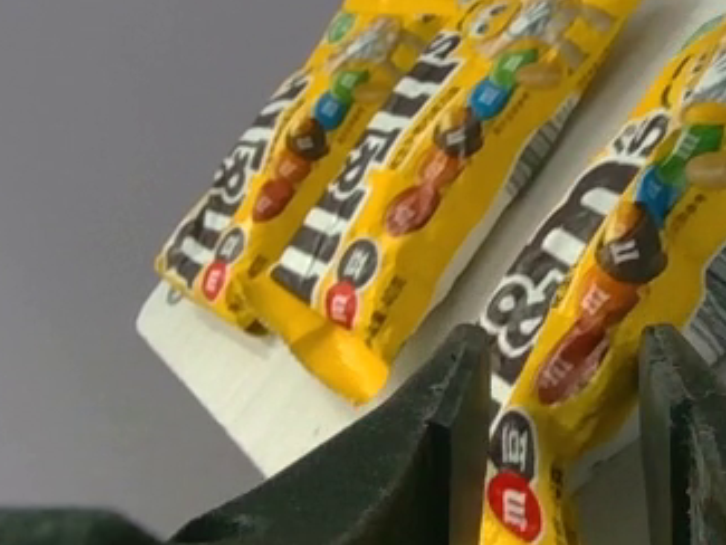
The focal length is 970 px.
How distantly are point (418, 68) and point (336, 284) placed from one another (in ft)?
0.20

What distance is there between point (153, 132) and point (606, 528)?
0.56 m

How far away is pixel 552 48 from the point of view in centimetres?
22.4

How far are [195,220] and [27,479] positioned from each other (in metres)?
0.43

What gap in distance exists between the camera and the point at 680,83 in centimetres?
16.4

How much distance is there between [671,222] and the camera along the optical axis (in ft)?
0.49

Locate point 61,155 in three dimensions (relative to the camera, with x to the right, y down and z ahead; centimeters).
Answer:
(-18.1, -7.3, 65.1)

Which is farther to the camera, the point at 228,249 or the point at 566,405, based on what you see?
the point at 228,249

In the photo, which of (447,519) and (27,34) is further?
(27,34)

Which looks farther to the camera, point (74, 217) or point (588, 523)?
point (74, 217)

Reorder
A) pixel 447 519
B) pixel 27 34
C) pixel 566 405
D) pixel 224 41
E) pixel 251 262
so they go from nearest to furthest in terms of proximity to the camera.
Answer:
pixel 447 519, pixel 566 405, pixel 251 262, pixel 27 34, pixel 224 41

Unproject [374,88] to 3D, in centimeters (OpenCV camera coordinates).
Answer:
(0.4, -5.5, 29.4)

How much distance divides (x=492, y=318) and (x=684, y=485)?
82 mm

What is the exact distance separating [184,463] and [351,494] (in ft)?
2.17

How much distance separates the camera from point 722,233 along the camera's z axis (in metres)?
0.15

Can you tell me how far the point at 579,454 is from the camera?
0.15 meters

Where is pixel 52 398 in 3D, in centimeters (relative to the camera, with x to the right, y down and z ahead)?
(-19.3, 8.1, 68.2)

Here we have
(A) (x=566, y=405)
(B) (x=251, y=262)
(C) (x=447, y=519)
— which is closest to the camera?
(C) (x=447, y=519)

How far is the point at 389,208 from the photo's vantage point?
0.23 meters

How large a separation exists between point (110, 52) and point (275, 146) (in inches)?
15.36

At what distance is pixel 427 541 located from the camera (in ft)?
0.29

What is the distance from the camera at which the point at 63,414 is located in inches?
27.04

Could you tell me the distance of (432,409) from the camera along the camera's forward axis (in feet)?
0.35
